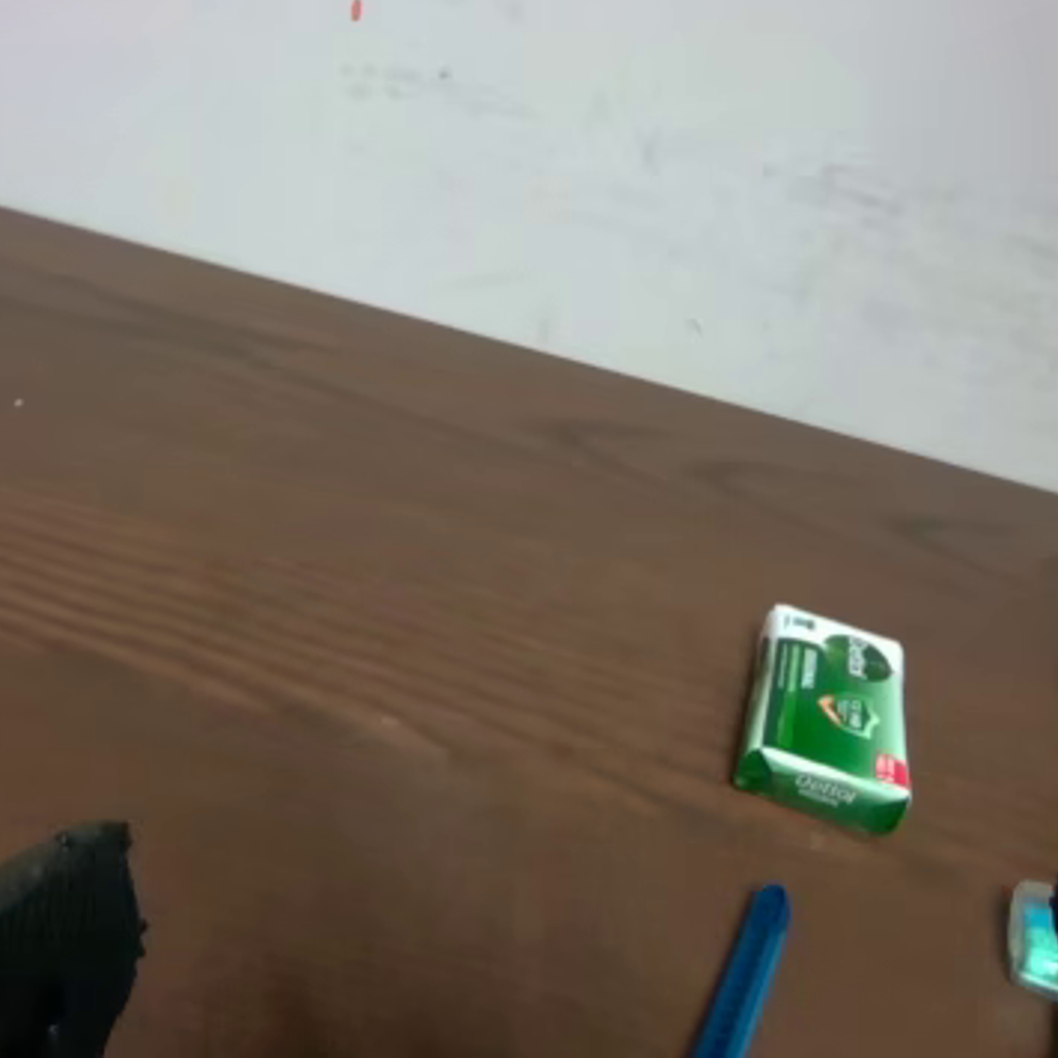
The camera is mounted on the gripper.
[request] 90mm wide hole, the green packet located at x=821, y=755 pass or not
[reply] yes
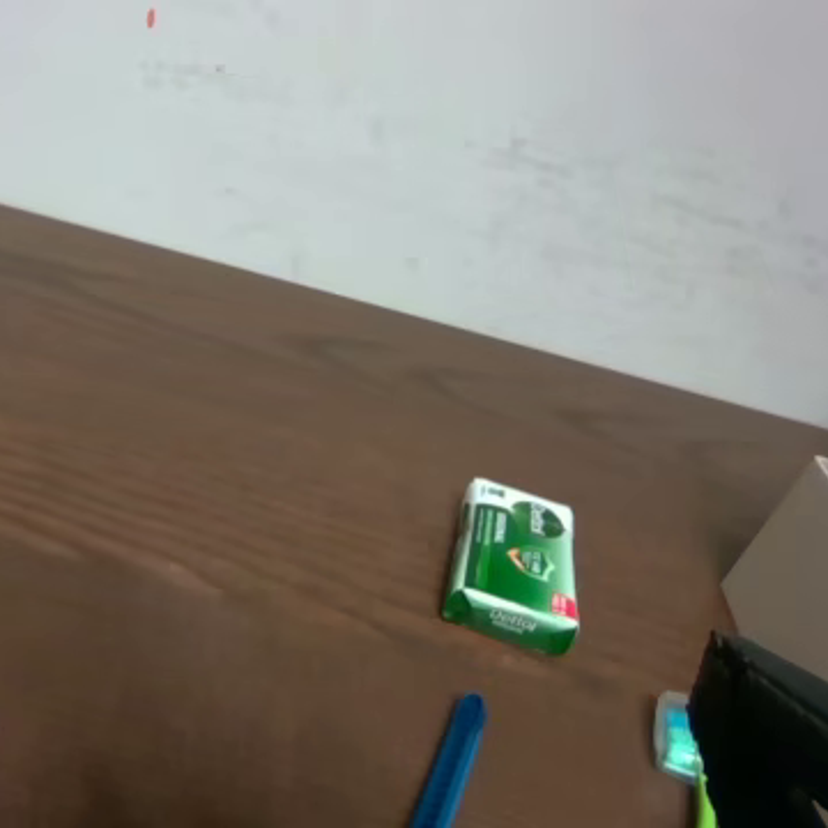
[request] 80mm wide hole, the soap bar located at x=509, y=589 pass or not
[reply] yes
